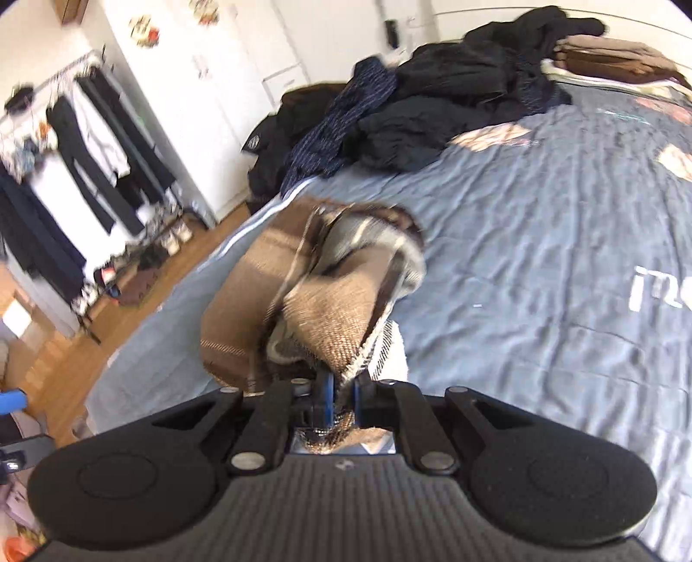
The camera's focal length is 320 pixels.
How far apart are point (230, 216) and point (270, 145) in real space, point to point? 93 cm
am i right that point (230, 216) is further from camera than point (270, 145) Yes
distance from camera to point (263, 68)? 176 cm
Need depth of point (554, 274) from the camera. 32 cm
